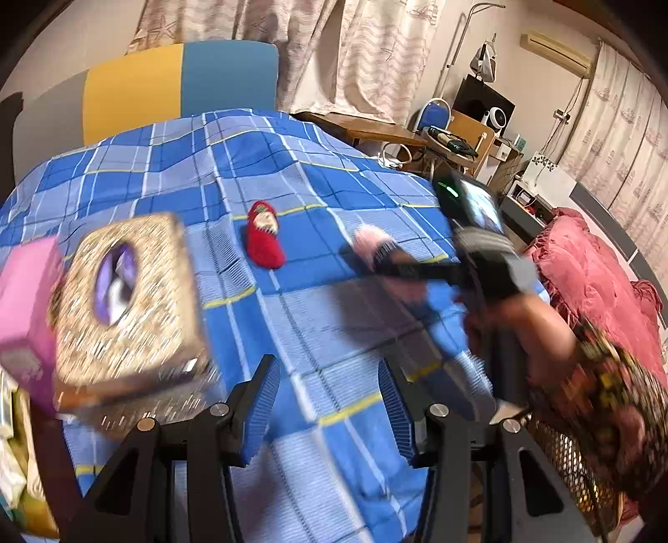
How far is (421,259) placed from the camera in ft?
1.302

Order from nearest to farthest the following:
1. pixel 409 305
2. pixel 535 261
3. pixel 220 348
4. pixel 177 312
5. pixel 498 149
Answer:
pixel 177 312
pixel 220 348
pixel 409 305
pixel 535 261
pixel 498 149

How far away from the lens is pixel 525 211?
1836 mm

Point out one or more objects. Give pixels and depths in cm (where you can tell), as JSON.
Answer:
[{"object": "boxy tissue holder", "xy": [125, 301], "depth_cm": 12.6}, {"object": "pink carton", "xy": [24, 308]}, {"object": "roll", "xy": [368, 247], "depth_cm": 32.1}]

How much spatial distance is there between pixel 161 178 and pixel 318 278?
467 millimetres

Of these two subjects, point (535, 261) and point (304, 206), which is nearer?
point (304, 206)

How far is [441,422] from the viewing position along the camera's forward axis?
6.8 cm

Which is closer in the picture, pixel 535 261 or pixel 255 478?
pixel 255 478

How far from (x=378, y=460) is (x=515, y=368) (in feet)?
0.466

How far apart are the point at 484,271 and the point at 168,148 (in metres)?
0.758

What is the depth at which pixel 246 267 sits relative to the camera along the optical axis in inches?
11.39

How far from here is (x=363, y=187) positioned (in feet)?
1.709

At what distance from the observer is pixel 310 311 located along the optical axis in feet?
0.938

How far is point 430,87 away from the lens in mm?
1355

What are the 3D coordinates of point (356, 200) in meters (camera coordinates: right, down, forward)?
(0.054, -0.176, 0.469)

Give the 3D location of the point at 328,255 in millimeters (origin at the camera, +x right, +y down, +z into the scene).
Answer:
(1, -50, 355)

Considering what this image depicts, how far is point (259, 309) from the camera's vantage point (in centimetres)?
25.8

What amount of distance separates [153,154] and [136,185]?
165mm
